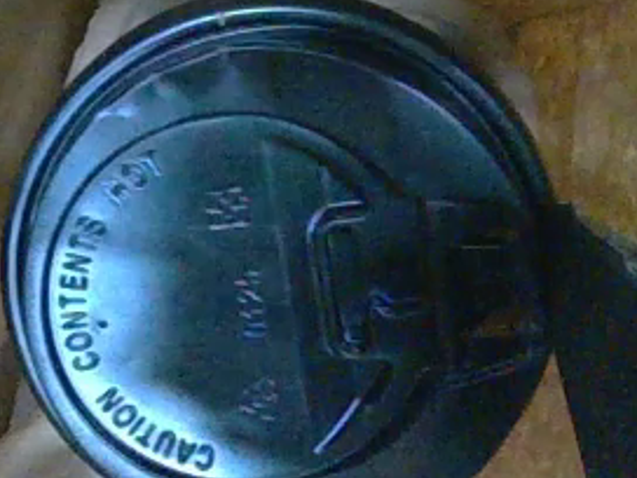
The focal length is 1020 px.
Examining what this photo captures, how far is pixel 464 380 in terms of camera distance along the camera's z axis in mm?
142

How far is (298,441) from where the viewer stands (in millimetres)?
144

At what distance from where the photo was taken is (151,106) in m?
0.133

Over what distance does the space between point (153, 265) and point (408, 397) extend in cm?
3.9

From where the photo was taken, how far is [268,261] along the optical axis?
5.37 inches

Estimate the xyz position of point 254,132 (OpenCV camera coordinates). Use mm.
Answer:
(-9, -14, 132)

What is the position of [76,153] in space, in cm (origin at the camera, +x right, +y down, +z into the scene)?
(-3.3, -1.2, 13.5)

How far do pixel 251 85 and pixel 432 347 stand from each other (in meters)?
0.043

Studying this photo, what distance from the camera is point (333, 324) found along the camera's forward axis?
13.9 cm

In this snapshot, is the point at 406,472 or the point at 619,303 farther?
the point at 406,472

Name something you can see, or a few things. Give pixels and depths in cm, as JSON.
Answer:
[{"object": "takeout coffee cup", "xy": [289, 263], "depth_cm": 13.6}]

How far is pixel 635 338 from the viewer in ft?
0.384

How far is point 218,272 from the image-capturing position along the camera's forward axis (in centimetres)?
13.7

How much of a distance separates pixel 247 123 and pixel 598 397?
0.056m

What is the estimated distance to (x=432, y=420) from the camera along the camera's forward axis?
0.144 m
